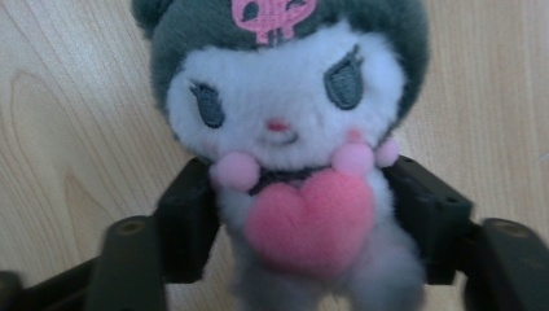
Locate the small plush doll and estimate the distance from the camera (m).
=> 291,148, 0.065 m
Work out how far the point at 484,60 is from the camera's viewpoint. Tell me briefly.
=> Its depth is about 0.108 m.
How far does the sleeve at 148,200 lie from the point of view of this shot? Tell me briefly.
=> This photo doesn't show any sleeve.
